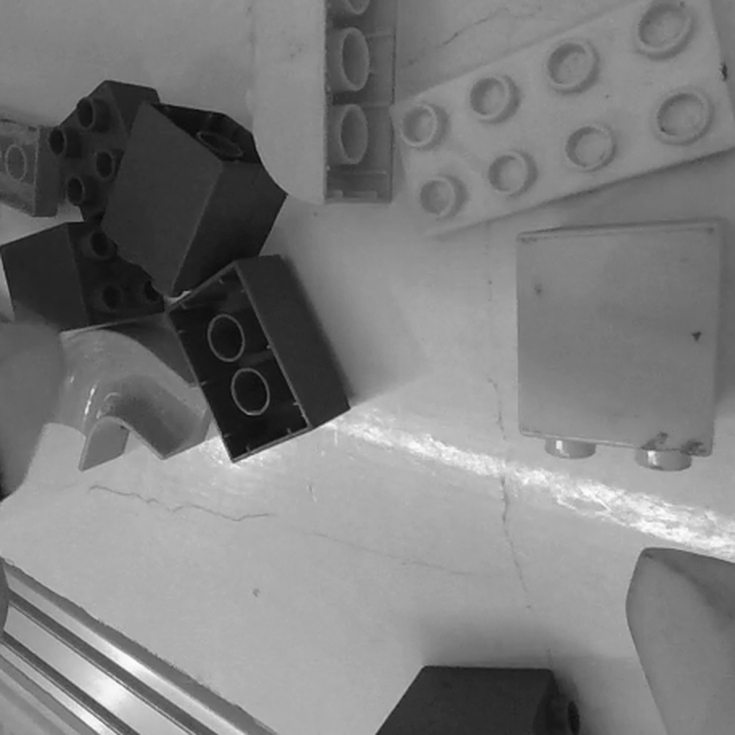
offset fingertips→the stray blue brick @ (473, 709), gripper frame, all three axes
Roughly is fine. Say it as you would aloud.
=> right: four centimetres, down: eight centimetres and forward: three centimetres
